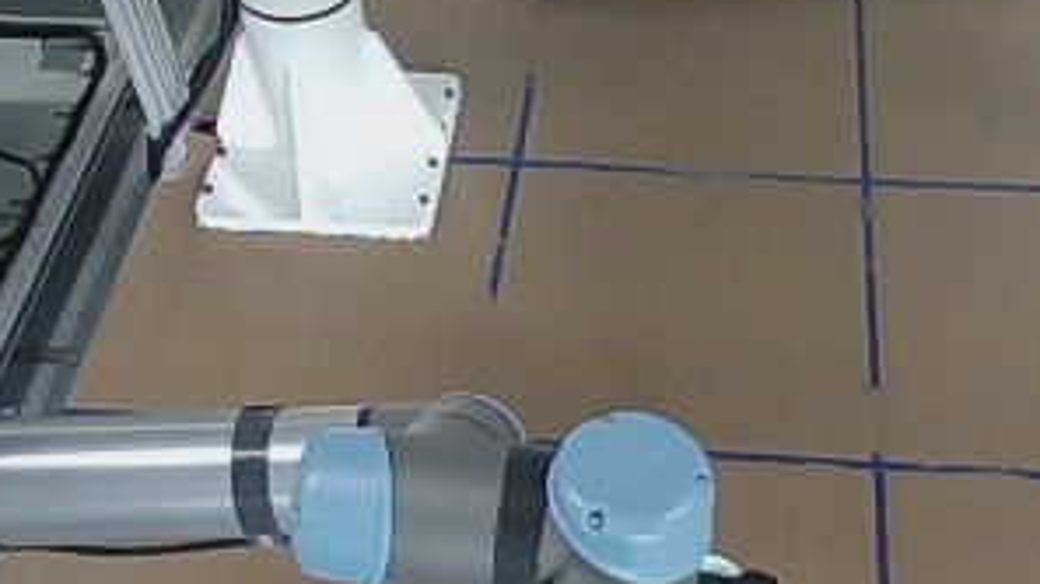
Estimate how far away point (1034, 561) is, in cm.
118.0
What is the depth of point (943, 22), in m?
1.640
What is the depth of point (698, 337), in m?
1.333
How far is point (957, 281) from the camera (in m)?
1.384
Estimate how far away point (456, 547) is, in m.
0.589
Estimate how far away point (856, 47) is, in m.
1.615
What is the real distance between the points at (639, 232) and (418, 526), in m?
0.888
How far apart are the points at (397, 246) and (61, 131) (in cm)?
157.3
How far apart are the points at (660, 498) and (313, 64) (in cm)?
92.2
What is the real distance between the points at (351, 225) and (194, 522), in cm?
75.5
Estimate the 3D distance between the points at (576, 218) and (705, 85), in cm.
27.5
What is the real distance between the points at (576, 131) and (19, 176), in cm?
149.5
